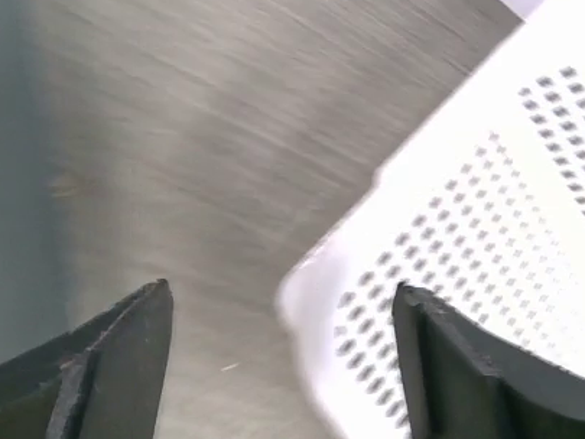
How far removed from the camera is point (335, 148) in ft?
0.967

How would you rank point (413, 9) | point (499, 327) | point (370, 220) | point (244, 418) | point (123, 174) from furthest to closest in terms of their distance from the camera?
point (499, 327) > point (413, 9) > point (370, 220) > point (244, 418) > point (123, 174)

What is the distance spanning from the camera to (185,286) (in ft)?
0.832

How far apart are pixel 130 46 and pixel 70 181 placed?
0.064 meters

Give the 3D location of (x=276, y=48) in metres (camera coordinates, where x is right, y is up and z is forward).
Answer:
(-0.008, 0.084, 0.280)

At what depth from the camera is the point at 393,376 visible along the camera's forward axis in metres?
0.307

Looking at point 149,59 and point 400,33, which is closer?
point 149,59

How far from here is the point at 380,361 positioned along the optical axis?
0.995 ft

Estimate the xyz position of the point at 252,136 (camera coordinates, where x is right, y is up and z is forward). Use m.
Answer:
(-0.019, 0.040, 0.272)

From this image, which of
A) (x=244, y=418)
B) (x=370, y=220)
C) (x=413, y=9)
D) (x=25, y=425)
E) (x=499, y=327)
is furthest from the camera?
(x=499, y=327)

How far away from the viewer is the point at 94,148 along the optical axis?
0.236 m

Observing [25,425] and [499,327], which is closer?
[25,425]

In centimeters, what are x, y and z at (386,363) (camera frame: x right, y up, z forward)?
(5.1, -7.8, 30.6)

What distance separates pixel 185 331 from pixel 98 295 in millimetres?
42

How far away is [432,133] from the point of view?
31.9cm

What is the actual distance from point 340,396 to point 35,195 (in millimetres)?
180

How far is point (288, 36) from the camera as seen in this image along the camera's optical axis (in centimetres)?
28.4

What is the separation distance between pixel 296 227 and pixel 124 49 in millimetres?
113

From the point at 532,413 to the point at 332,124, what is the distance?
0.774ft

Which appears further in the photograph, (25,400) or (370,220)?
(370,220)

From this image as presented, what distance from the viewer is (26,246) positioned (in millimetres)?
186

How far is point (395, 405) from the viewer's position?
12.11 inches

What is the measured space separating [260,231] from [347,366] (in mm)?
85
